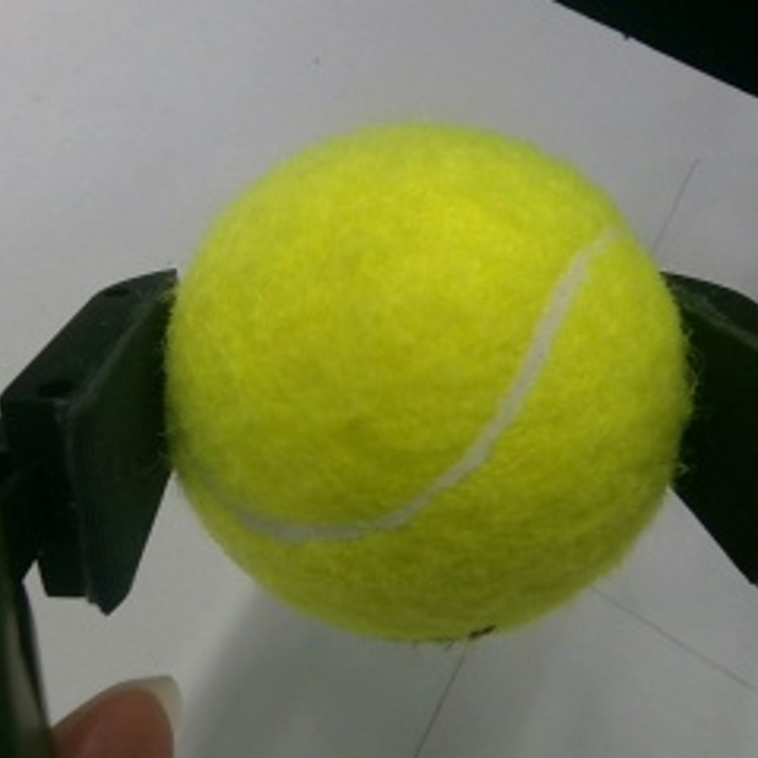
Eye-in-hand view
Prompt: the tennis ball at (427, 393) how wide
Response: 6.8 centimetres.

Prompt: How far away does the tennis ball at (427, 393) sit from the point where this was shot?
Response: 7.6 centimetres.

